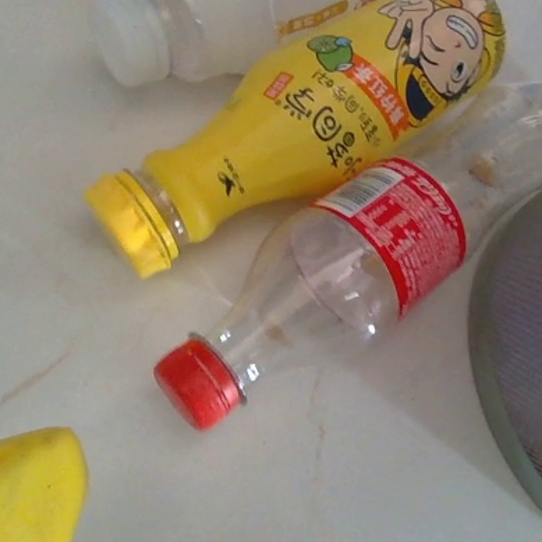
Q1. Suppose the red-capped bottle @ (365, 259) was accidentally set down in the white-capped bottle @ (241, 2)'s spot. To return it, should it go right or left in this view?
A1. right

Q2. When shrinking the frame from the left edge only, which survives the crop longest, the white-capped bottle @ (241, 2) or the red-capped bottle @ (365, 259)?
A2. the red-capped bottle

